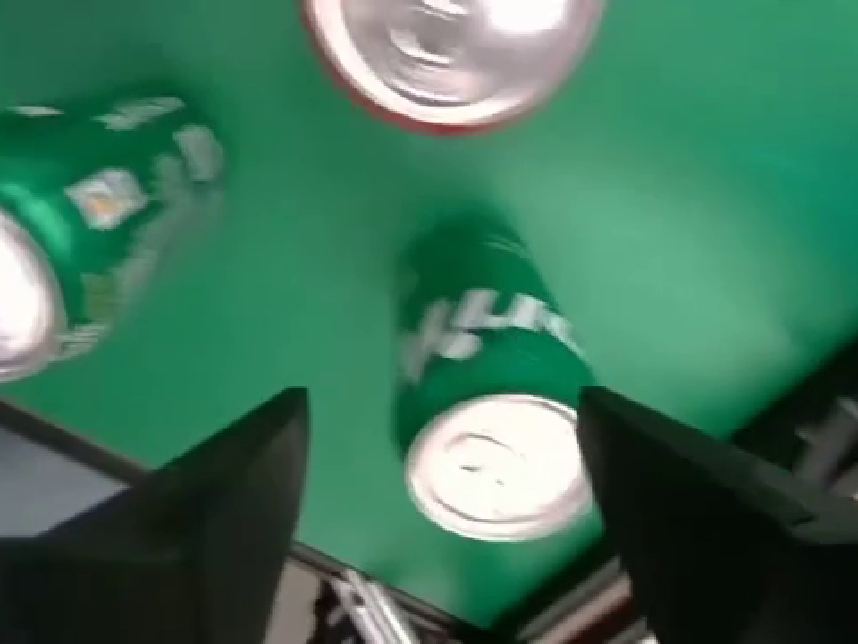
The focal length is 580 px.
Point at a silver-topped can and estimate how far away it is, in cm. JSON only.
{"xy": [451, 63], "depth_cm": 11.5}
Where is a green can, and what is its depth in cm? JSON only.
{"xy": [9, 215], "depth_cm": 13.2}
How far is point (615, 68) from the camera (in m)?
0.228
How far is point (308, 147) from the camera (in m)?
0.244
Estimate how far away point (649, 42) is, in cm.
22.4
